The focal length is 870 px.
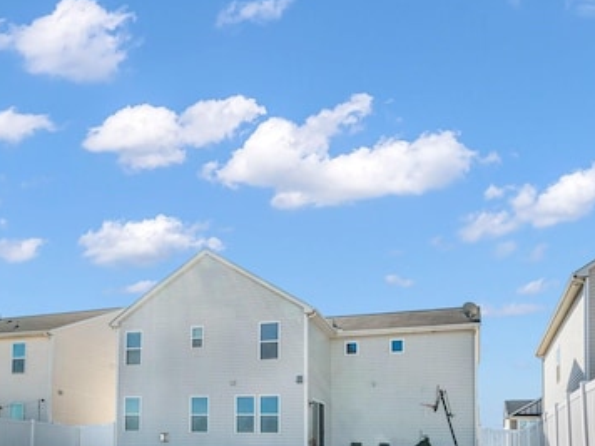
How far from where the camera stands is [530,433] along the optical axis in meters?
24.0

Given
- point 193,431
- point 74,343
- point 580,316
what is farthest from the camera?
point 74,343

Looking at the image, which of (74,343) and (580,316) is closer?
(580,316)

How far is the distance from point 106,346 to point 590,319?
72.5 feet

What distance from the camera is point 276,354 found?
28.6m

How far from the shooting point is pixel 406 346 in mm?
30929

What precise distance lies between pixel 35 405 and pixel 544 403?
1967 centimetres

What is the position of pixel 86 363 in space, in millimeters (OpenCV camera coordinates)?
(-8774, 5832, 35740)

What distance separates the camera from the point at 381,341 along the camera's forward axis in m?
31.3

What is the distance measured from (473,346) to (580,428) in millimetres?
15979

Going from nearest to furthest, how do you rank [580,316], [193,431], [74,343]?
1. [580,316]
2. [193,431]
3. [74,343]

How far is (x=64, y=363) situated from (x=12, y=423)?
7628mm

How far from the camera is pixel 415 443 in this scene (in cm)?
3002

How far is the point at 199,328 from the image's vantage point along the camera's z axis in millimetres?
29917

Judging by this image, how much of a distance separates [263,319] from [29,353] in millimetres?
10936

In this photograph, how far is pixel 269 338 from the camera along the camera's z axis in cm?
2885

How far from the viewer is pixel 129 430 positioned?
30.2 metres

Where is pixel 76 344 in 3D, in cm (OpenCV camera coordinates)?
(-905, 499, 3520)

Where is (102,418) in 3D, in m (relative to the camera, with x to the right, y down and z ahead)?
(-8.20, 8.24, 36.19)

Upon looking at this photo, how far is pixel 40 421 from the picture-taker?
101 ft

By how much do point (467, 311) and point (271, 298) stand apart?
732cm
